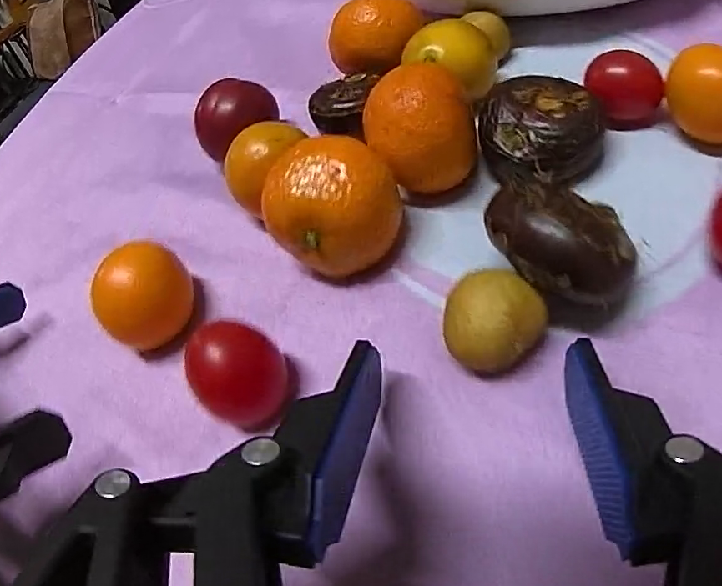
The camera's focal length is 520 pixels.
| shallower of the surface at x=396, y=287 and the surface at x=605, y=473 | The surface at x=605, y=473. |
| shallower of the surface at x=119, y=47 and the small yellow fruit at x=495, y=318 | The small yellow fruit at x=495, y=318. |
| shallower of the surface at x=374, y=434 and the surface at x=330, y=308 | The surface at x=374, y=434. |
